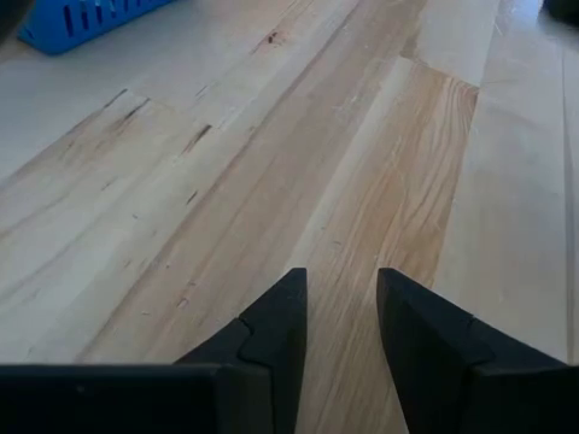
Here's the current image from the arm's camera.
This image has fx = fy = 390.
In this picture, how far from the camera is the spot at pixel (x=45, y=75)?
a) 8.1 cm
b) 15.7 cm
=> b
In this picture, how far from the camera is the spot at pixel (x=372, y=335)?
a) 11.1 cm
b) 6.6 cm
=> a
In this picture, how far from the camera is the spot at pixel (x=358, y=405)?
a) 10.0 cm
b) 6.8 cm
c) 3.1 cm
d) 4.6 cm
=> a
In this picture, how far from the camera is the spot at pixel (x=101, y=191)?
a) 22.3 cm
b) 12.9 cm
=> b
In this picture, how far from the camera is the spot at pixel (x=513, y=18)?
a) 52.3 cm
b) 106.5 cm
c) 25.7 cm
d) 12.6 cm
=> c
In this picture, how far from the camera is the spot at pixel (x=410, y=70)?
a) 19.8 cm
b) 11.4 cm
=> a
